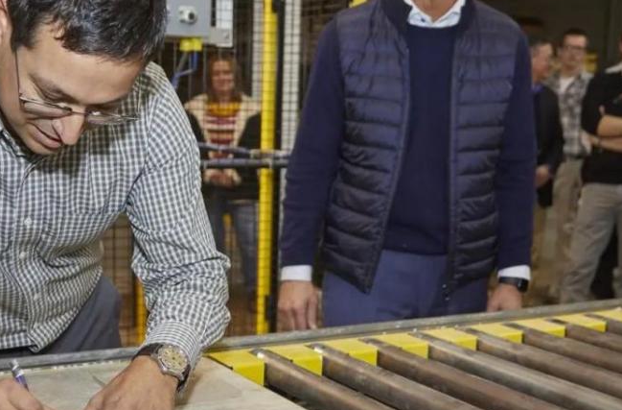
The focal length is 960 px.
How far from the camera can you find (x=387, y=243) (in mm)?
2966

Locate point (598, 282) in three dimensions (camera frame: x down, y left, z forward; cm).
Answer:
(58, -212, 724)

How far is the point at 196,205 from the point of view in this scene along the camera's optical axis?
189cm

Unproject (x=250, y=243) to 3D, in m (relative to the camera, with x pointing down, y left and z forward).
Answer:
(0.22, 0.34, 5.45)

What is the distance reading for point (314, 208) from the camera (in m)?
2.99

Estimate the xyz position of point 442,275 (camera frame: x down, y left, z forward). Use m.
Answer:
(0.22, -0.40, 2.98)

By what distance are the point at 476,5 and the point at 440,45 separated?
195 mm

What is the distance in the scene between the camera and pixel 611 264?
717cm

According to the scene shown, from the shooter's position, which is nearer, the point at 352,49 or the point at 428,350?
the point at 428,350

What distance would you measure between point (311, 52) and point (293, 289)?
119 inches

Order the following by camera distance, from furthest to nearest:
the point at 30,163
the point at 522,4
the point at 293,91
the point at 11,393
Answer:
the point at 522,4
the point at 293,91
the point at 30,163
the point at 11,393

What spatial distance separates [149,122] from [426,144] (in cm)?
126

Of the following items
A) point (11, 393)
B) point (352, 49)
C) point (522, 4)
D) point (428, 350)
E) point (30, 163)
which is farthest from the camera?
point (522, 4)

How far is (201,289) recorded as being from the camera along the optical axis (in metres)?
1.85

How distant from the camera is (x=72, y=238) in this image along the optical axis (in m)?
1.85

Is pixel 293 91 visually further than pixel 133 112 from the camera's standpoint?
Yes

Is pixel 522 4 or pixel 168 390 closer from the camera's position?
pixel 168 390

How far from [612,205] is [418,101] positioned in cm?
373

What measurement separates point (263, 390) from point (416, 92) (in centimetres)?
140

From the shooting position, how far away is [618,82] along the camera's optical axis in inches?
255

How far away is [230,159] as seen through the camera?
14.9 ft

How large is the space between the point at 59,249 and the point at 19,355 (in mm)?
284

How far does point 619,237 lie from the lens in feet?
20.9
